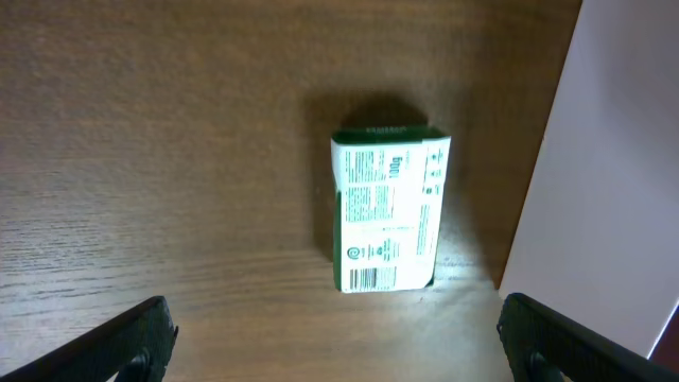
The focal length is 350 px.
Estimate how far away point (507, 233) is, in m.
0.22
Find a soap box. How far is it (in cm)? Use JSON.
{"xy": [389, 159], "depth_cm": 16.2}
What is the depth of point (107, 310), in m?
0.20
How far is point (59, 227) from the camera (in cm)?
18.2
